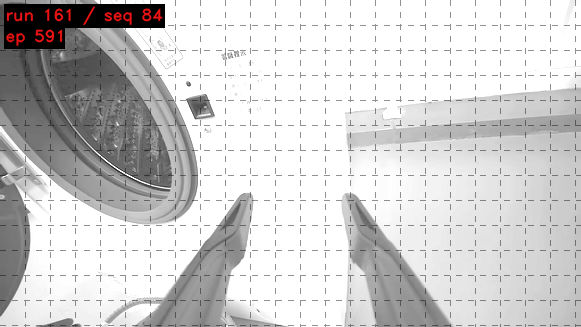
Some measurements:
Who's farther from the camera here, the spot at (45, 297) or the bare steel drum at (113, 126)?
The spot at (45, 297)
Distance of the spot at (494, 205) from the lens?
~55.6 cm
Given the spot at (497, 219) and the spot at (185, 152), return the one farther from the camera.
The spot at (497, 219)
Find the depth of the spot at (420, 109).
~90.3 cm
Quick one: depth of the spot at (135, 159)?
~52.4 cm
